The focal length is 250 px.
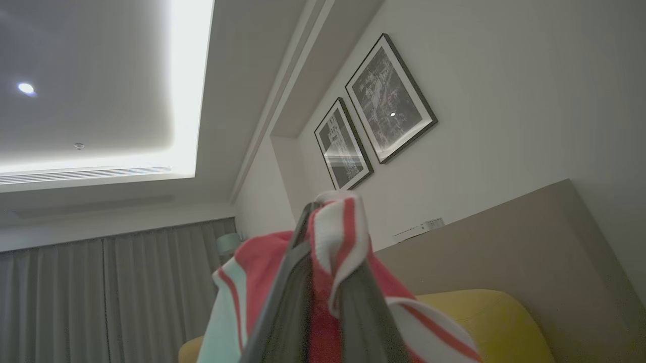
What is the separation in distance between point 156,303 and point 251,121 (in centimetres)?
244.9

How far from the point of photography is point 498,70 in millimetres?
939

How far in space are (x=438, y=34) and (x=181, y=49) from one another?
1561 millimetres

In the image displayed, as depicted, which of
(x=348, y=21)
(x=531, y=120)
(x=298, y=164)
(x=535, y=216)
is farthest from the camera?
(x=298, y=164)

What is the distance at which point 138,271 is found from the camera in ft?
9.602

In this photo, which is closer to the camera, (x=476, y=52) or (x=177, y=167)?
(x=476, y=52)

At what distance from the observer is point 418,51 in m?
1.229

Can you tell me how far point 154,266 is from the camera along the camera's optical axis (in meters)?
3.025

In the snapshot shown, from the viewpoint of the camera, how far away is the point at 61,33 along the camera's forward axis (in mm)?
1255

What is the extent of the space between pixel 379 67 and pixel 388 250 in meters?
1.037

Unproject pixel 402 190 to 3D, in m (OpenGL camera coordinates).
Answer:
(0.451, 0.014, -1.394)

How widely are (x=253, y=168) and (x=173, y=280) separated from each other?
70.52 inches

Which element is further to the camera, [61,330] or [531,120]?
[61,330]

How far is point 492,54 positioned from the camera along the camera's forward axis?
951 millimetres

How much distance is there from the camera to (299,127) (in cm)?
223.7

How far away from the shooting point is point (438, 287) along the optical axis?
38.67 inches

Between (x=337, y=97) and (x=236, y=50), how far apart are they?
2.516 feet

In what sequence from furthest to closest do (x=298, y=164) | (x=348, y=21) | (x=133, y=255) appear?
(x=133, y=255) > (x=298, y=164) > (x=348, y=21)

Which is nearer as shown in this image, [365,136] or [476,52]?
[476,52]

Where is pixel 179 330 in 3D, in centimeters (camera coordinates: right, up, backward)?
(-170.3, -164.2, -285.3)

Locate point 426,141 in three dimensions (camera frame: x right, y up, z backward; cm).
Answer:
(52.2, 25.8, -123.9)

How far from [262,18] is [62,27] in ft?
3.587

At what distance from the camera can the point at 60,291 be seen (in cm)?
250.7
